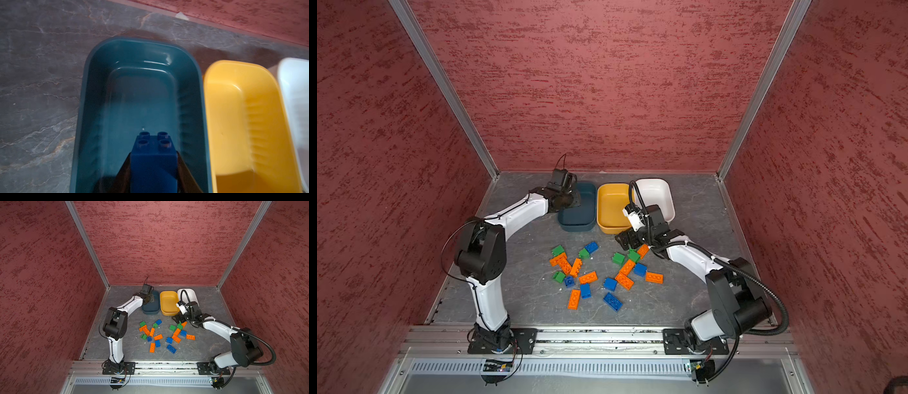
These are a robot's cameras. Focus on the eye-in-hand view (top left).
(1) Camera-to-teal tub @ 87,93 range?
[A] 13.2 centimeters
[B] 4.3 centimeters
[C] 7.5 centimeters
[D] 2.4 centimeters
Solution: [A]
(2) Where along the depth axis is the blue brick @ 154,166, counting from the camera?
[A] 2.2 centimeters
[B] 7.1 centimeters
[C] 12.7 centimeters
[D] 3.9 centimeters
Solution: [B]
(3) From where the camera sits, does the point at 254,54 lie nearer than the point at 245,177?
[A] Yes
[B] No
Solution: [B]
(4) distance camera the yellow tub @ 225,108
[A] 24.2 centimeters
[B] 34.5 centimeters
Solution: [A]
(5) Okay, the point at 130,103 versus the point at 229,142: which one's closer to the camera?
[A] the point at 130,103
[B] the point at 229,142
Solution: [A]
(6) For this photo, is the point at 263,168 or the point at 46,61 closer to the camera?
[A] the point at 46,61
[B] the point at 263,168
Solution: [A]
